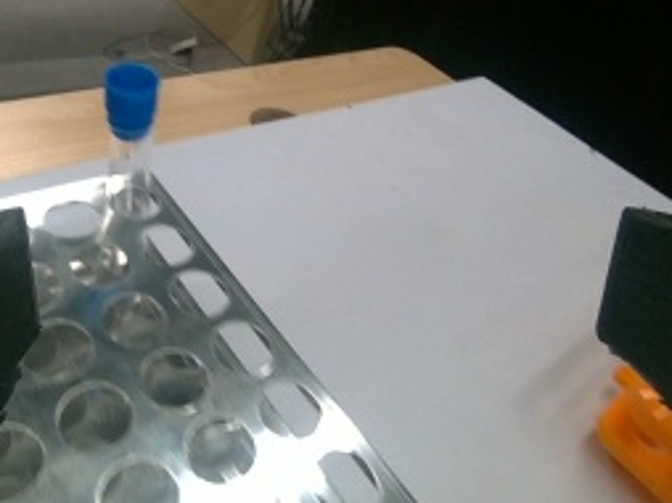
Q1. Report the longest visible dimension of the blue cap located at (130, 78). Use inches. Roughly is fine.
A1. around 1 in

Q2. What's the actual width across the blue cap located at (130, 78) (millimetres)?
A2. around 14 mm

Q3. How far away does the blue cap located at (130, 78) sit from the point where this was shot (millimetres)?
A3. around 174 mm

